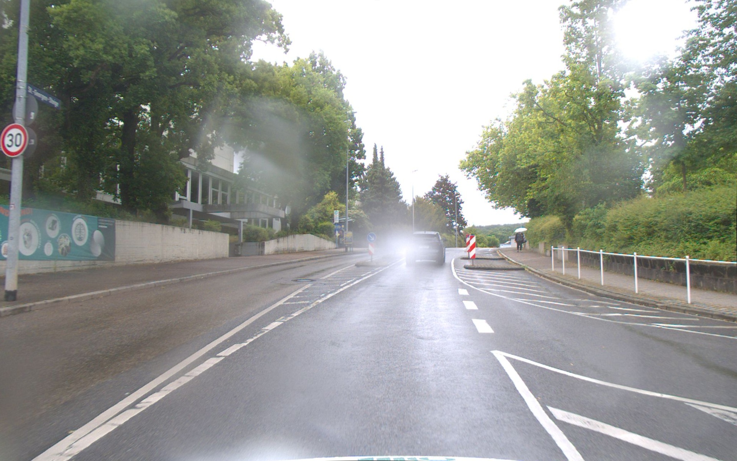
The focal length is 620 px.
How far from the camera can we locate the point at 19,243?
17409 millimetres

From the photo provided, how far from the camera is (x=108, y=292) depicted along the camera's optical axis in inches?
531

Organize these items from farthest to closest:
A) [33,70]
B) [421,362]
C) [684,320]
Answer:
[33,70] > [684,320] > [421,362]

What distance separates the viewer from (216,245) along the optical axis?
102 ft

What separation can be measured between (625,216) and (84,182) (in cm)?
1955

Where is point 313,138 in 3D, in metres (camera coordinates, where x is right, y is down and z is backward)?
(-4.40, -5.97, -44.26)

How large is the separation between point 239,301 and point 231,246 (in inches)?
1034

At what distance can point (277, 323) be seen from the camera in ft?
34.4

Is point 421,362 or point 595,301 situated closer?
point 421,362

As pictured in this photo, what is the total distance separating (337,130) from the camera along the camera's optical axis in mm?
42318

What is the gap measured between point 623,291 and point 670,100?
7.66 m

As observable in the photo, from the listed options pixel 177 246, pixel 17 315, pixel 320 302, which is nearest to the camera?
pixel 17 315

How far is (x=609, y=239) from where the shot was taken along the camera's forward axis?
77.3ft

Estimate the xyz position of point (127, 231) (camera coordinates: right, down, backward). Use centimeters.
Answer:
(-915, 17, -2298)

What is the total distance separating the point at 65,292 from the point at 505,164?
143 ft

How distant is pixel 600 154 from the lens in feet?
94.2

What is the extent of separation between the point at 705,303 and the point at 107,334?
38.5 feet

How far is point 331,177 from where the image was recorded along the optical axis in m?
48.6

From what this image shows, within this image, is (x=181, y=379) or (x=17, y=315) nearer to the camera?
(x=181, y=379)

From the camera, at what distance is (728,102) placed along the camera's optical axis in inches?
818

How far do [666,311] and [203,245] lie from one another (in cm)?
2182

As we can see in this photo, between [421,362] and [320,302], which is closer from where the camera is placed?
[421,362]

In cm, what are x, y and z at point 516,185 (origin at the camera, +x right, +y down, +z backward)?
(1327, -366, -5777)
